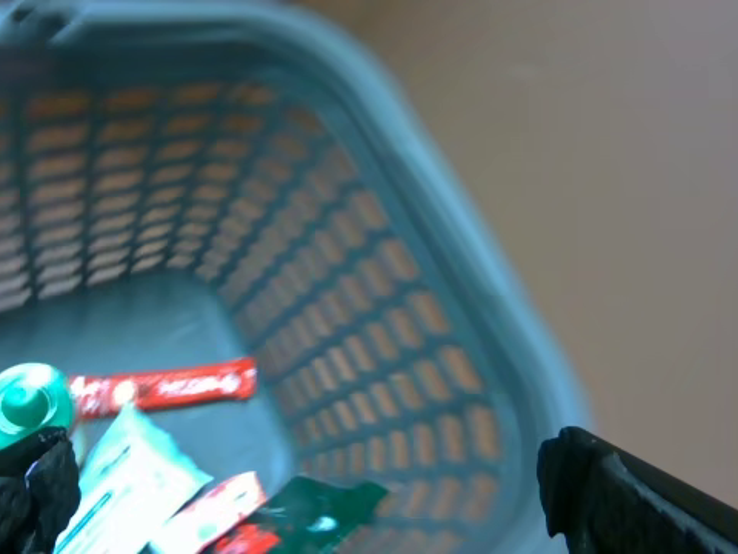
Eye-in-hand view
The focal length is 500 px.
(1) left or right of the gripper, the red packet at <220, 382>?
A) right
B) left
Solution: B
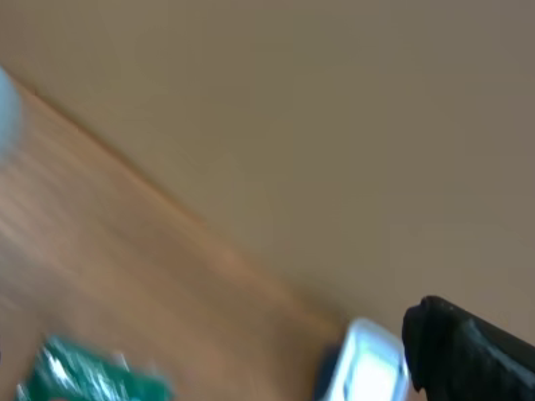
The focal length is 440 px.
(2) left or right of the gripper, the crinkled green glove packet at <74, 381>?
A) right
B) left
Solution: B
